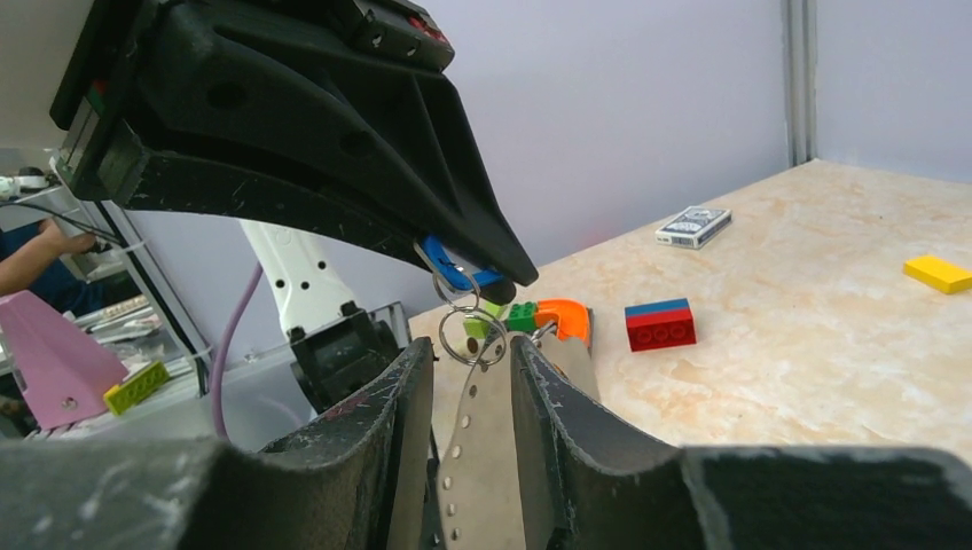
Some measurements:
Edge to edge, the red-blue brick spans 6.2 centimeters.
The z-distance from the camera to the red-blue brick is 49.0 centimeters.
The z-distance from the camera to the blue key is 15.7 centimeters.
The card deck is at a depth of 68.0 centimeters.
